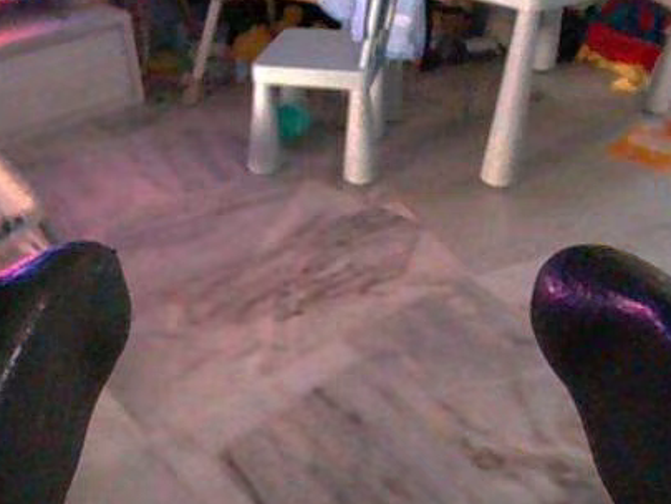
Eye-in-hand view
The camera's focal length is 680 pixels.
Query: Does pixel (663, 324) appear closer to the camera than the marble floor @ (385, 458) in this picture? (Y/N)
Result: Y
